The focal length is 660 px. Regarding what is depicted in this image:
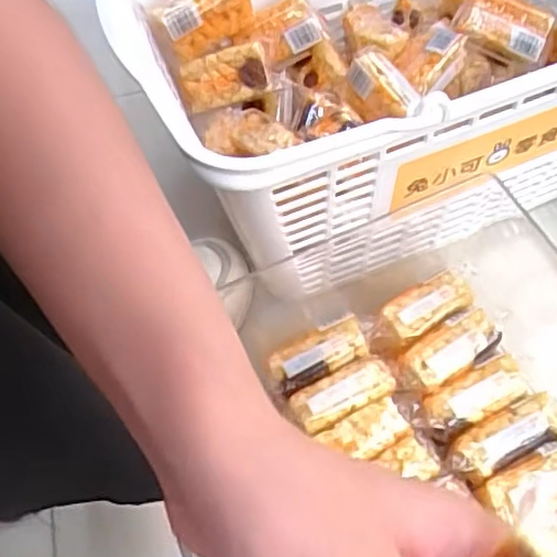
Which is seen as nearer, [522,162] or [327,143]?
[327,143]

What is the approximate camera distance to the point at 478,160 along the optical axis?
17.81 inches

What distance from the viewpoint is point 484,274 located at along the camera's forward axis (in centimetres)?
51.4

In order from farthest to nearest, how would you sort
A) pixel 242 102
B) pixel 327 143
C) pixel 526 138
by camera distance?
pixel 242 102 > pixel 526 138 > pixel 327 143

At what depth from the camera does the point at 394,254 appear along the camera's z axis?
0.536 metres

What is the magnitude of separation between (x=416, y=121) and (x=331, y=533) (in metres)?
0.250

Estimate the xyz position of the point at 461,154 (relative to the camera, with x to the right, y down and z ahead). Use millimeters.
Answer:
(125, -85, 437)

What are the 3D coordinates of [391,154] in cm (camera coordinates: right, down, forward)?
(7.0, -7.7, 40.2)

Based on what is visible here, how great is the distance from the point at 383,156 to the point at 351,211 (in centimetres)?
6.1

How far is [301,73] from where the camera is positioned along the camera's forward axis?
1.963 feet

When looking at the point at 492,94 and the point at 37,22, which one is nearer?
the point at 37,22

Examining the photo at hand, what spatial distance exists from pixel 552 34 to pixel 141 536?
20.45 inches

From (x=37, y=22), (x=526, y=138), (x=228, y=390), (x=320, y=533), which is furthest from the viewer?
(x=526, y=138)

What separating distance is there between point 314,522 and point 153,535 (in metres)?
0.333

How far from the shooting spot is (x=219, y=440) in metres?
0.186

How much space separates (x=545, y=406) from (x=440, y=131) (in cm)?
20.7

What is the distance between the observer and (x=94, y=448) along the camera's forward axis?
12.10 inches

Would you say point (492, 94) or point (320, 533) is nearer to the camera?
point (320, 533)

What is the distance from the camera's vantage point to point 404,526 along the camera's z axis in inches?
7.14

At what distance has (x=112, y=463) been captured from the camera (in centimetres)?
32.3

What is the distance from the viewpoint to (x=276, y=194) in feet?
1.299

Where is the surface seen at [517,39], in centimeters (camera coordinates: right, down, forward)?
(20.9, -20.9, 54.5)
